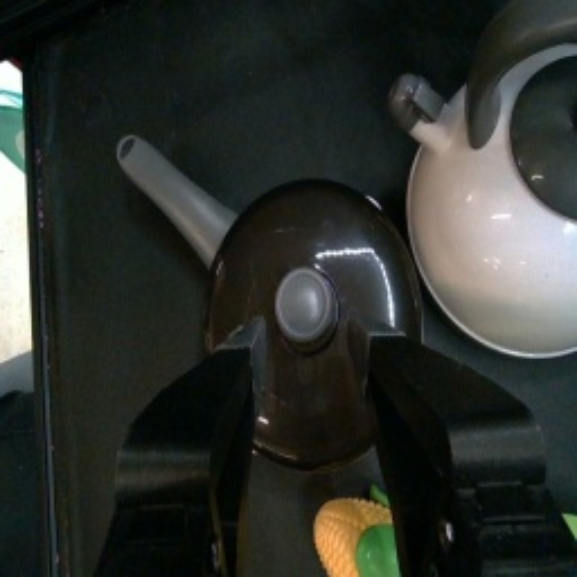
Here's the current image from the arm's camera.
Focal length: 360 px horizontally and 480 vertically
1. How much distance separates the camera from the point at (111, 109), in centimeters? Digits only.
29.6
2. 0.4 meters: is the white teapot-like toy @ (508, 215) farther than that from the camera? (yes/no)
no
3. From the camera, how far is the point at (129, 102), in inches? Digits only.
11.6
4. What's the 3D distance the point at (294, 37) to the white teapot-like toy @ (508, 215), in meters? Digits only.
0.203
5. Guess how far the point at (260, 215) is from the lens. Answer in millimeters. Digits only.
199
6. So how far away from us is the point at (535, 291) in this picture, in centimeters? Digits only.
16.3
